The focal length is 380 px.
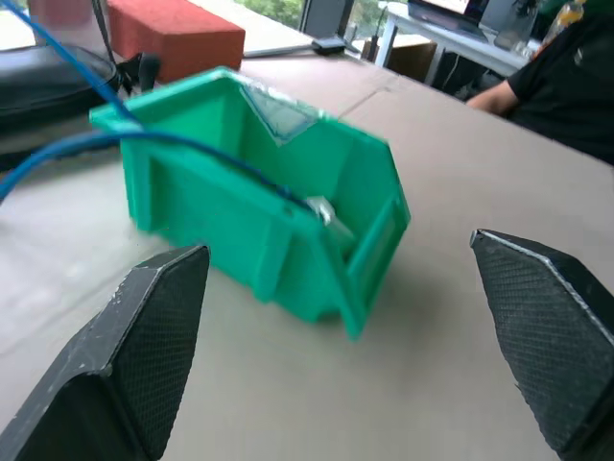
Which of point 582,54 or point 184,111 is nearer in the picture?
point 184,111

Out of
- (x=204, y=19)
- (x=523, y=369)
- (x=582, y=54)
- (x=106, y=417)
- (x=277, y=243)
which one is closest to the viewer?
(x=106, y=417)

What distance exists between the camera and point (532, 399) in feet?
0.252

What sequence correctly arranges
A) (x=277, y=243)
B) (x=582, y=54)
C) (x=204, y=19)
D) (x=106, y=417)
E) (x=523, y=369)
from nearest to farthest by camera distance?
(x=106, y=417) → (x=523, y=369) → (x=277, y=243) → (x=204, y=19) → (x=582, y=54)

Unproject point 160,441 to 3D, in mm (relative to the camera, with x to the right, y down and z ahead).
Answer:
(-27, 39, 70)

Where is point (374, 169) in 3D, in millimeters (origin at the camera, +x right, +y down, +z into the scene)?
(52, -48, 291)

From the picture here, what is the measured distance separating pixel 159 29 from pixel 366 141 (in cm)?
34.4

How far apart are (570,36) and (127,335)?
44.22 inches

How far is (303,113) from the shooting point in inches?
11.89

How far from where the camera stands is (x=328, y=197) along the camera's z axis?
0.325m

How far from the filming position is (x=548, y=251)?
77mm

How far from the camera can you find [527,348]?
0.254ft

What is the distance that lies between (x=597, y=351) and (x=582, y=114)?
1.016 meters

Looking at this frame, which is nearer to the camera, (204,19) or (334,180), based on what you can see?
(334,180)

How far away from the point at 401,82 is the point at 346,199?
0.520 m

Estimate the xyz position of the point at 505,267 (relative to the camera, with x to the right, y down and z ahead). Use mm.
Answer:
(46, 8, 87)

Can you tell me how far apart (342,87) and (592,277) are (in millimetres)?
616

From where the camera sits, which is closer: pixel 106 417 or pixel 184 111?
pixel 106 417

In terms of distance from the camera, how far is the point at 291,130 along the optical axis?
0.313m

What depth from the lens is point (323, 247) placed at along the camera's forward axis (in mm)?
199

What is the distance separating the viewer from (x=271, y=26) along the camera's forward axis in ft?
2.582

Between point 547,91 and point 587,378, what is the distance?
102.6 cm

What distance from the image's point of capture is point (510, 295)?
84 mm
